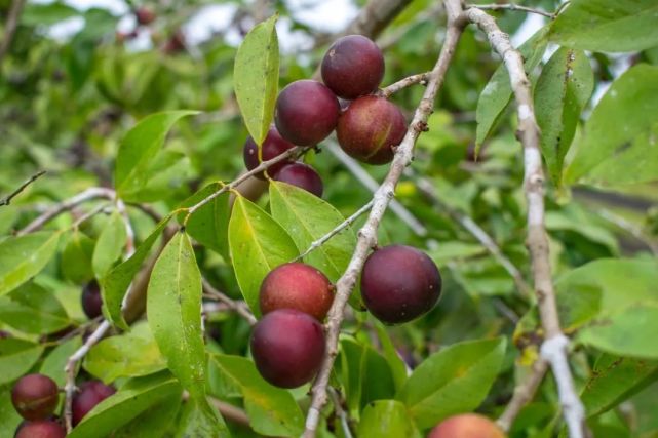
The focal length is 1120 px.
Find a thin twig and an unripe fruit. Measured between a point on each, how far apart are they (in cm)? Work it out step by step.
Thin twig: pixel (335, 231), depth: about 33.8 cm
Unripe fruit: pixel (399, 283), depth: about 33.5 cm
Offset in the image plane: about 2.5 cm
Depth offset = 33.8 - 33.5 = 0.3 cm
Total distance = sqrt(offset in the image plane^2 + depth offset^2) = sqrt(2.5^2 + 0.3^2) = 2.5 cm
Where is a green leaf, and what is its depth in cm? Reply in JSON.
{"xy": [179, 312], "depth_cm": 35.9}
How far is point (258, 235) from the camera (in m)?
0.367
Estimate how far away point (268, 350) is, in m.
0.312
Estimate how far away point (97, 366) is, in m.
0.435
